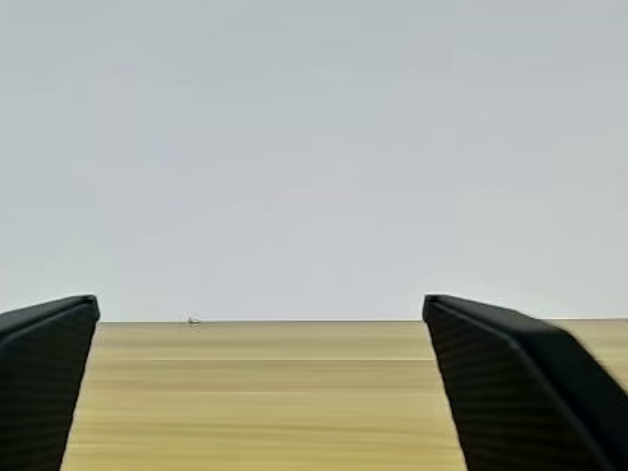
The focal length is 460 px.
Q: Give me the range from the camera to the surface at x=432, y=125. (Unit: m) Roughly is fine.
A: 0.71
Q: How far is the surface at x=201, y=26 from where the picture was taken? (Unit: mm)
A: 678
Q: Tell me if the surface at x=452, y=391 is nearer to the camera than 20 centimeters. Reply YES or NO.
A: YES
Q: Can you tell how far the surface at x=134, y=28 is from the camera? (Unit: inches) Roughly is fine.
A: 27
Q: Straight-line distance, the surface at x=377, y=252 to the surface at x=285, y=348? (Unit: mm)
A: 227
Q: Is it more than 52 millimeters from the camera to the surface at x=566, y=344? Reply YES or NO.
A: YES
